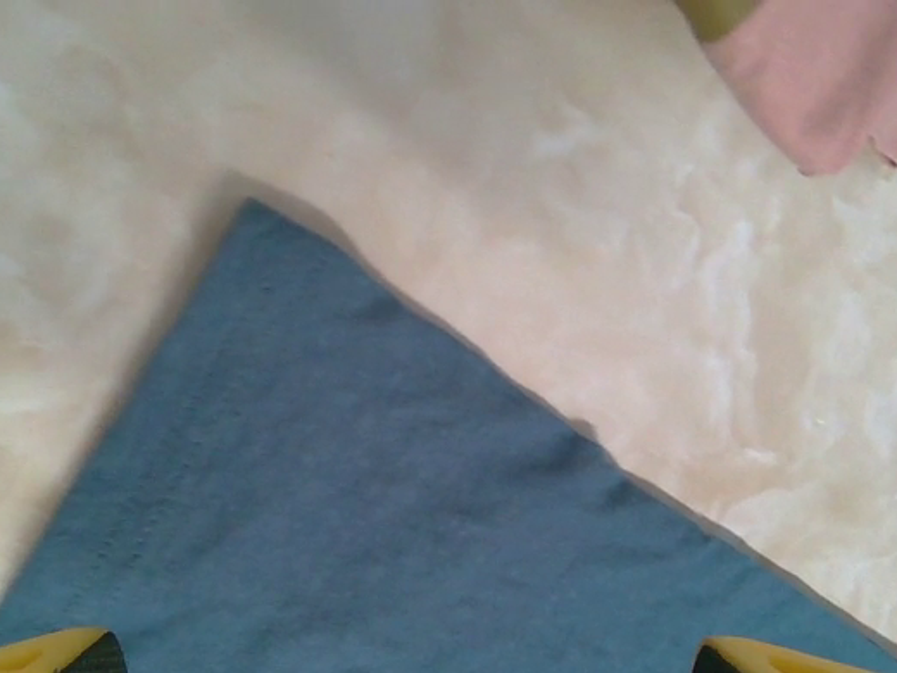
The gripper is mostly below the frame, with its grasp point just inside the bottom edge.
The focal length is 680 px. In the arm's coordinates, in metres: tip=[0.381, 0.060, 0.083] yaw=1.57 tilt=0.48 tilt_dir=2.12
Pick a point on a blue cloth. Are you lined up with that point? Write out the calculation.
Blue cloth: at (390, 596)
Where the gripper would land: (283, 511)
Gap right in the picture ~ 0.027 m
Gap up in the picture ~ -0.026 m
Picture right, in the arm's axes = (cos(yaw), sin(yaw)) = (cos(1.57), sin(1.57)) = (0.001, 1.000)
Picture up, in the arm's axes = (-sin(yaw), cos(yaw)) = (-1.000, 0.001)
Move = gap right * picture right + gap up * picture up = 0.027 * (0.001, 1.000) + (-0.026) * (-1.000, 0.001) = (0.026, 0.027) m
Goal = tip + move = (0.381, 0.060) + (0.026, 0.027) = (0.407, 0.087) m
Length of the move = sqrt(0.026**2 + 0.027**2) = 0.037 m
Lined up (within 0.02 m)? 0.037 >= 0.02, so no
